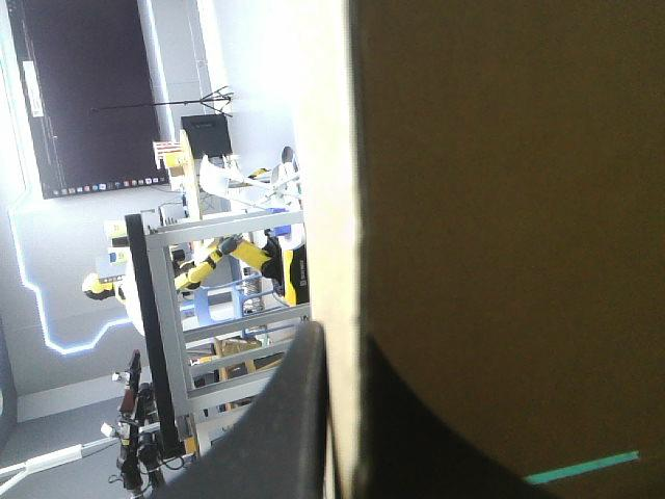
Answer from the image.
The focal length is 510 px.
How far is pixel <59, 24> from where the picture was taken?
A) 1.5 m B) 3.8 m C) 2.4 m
B)
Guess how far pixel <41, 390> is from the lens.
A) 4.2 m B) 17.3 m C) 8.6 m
A)
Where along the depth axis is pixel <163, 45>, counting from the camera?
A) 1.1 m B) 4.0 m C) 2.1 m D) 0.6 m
B)
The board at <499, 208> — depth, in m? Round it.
0.1 m
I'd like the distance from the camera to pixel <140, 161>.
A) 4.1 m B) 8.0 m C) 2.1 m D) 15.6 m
A)
